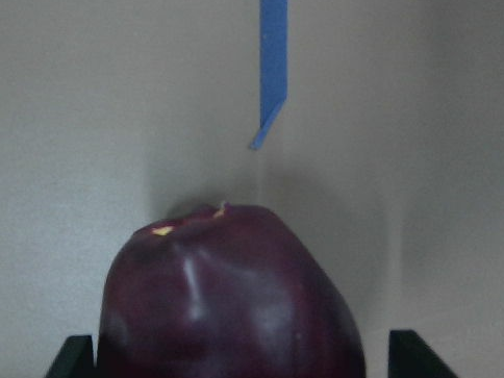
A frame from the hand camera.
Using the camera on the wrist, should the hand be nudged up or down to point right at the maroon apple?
Up.
